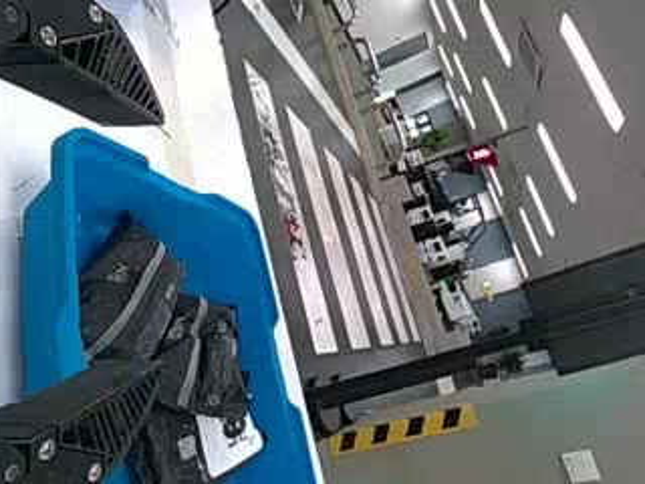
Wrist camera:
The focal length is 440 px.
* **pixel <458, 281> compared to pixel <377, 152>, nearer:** Pixel <377, 152>.
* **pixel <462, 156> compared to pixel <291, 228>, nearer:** Pixel <291, 228>.
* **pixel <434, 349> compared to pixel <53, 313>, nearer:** Pixel <53, 313>.
